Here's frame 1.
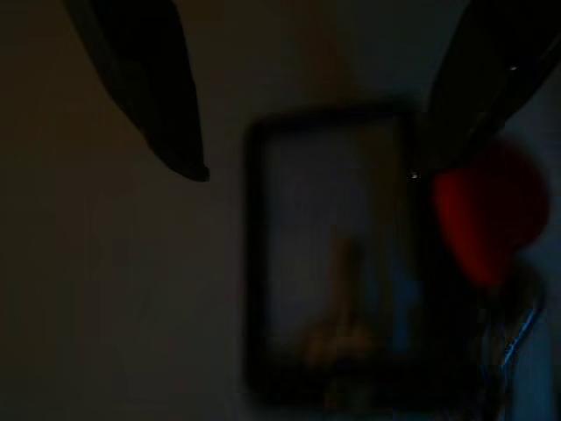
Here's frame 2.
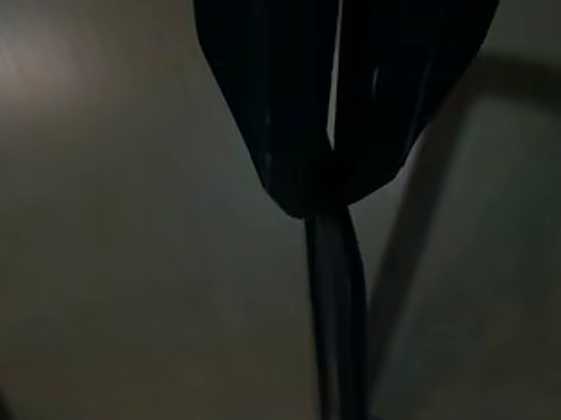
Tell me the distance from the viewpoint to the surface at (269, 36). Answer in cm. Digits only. 7.1
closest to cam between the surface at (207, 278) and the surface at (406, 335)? surface at (406, 335)
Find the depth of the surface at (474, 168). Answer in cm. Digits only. 14.7
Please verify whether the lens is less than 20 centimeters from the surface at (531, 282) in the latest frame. Yes
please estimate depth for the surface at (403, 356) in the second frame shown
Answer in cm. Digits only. 16.9
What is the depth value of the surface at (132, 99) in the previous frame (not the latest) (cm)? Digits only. 7.3
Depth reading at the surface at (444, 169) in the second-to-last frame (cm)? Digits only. 9.3
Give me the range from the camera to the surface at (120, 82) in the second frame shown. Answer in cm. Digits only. 21.5
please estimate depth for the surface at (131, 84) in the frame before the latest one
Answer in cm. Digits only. 7.0
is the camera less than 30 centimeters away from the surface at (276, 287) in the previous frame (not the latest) Yes
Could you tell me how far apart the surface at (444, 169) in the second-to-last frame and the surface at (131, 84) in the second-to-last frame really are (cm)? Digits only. 7.9
